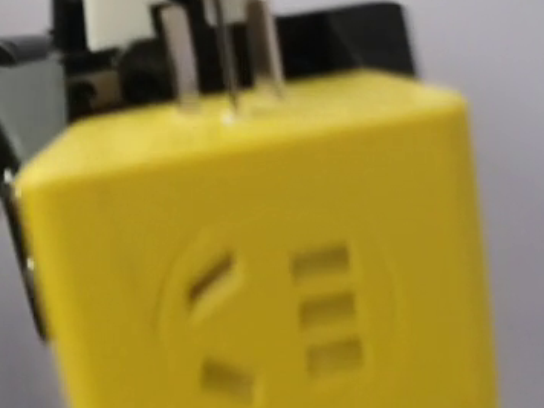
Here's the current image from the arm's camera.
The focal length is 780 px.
Prompt: Give the 3D distance separating the surface at (71,259) and the surface at (307,242). I need it in cm.
Response: Approximately 2.9 cm

Prompt: How much is the distance from the surface at (439,145) to the surface at (518,113) (cm)?
Response: Approximately 47.6 cm

Prompt: The surface at (518,113) vs the surface at (333,385): is the first one farther from the camera? Write 1 for yes and 0 for no.
Response: 1

Prompt: the depth at the surface at (307,242) (cm)?
Response: Approximately 9.4 cm

Prompt: Guess how far the surface at (71,259) is from the lens. I need it in cm.
Response: Approximately 9.2 cm

